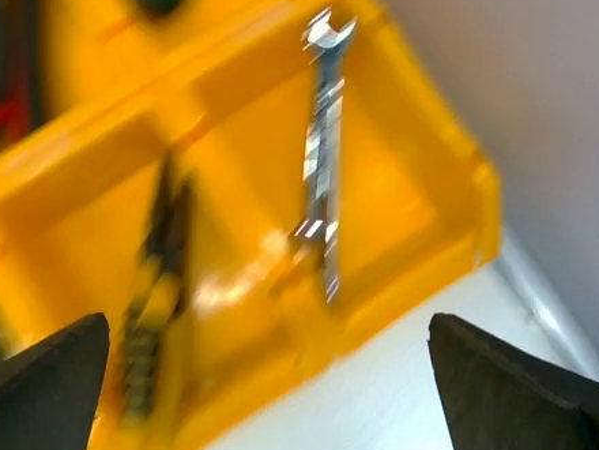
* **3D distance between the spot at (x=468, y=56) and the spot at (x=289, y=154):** 4.8 inches.
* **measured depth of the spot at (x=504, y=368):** 4.0 inches.
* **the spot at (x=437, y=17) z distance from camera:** 12.3 inches.
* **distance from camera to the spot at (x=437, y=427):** 13.3 inches.
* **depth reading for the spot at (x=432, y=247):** 12.8 inches.
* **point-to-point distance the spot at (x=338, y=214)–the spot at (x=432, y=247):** 2.4 inches.
